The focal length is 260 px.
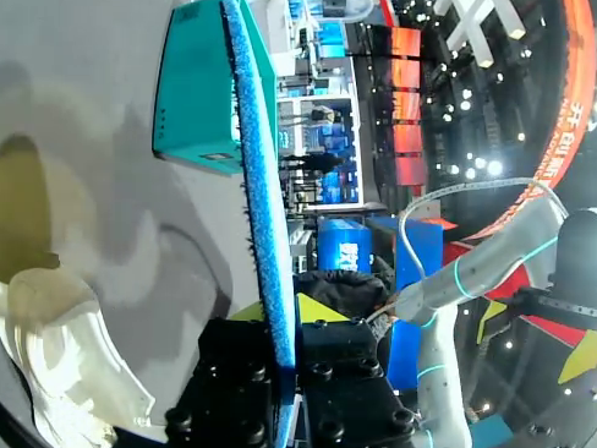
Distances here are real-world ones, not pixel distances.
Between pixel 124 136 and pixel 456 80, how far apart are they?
678.0 cm

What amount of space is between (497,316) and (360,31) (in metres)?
7.770

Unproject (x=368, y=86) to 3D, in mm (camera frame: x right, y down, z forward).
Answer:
(1844, -3553, 5886)

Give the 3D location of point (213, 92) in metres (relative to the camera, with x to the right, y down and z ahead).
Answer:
(-0.126, -0.190, 0.330)

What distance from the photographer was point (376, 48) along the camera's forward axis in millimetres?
5607

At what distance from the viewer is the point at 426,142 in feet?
19.208

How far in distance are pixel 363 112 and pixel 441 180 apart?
265.4 centimetres

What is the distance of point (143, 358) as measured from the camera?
0.293 metres

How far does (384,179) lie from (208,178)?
616.9 cm

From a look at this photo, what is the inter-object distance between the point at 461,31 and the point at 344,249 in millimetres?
5229

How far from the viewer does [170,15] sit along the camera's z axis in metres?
0.316

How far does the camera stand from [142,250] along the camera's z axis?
327 mm

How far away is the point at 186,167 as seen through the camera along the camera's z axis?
1.503 feet

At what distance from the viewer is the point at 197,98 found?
33.4 centimetres

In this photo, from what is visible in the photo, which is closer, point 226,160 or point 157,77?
point 157,77

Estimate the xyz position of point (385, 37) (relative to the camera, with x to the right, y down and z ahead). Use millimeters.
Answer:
(2428, -5070, 5460)

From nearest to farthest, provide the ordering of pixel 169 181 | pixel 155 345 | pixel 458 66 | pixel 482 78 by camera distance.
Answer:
pixel 155 345
pixel 169 181
pixel 482 78
pixel 458 66

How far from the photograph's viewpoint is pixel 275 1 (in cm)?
369.9

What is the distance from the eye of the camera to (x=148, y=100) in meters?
0.319

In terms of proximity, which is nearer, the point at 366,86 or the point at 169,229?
the point at 169,229

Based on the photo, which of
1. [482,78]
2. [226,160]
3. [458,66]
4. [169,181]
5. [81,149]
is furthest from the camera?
[458,66]

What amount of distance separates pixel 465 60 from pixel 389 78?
7.201 feet

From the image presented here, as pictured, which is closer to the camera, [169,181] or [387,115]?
[169,181]
